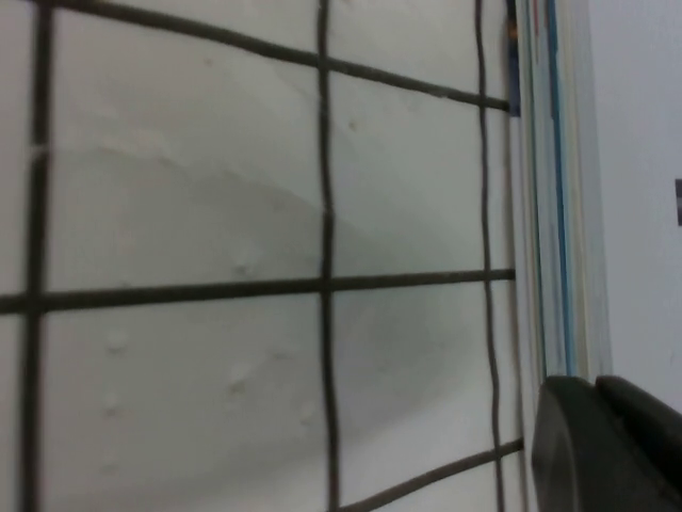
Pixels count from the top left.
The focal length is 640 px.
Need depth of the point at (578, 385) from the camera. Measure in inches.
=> approximately 4.2 in
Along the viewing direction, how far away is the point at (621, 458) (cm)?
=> approximately 8.3 cm
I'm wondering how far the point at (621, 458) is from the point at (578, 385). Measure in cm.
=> approximately 2.5 cm
